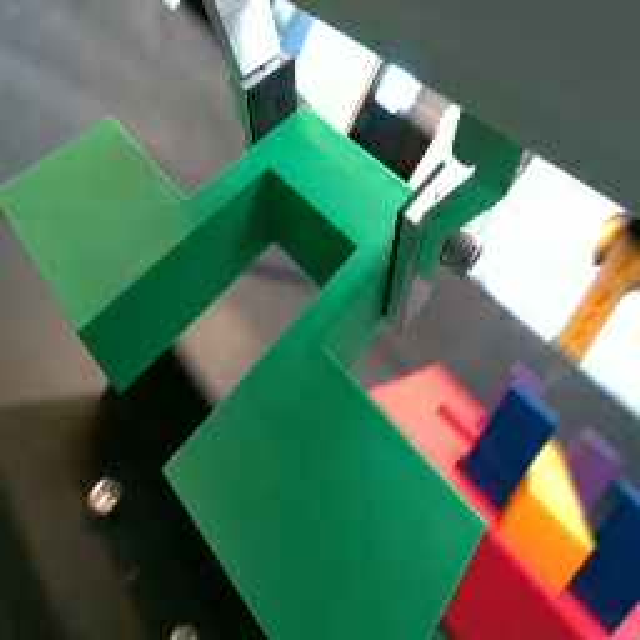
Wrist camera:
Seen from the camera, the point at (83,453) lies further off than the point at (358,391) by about 2.1 in.
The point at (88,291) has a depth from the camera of 4.5 in.
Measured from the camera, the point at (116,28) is 13.4 in away.
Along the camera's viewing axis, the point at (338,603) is 3.2 in out.
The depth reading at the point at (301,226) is 5.5 in.
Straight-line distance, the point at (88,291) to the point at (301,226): 2.7 in.
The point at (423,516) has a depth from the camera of 3.5 in.
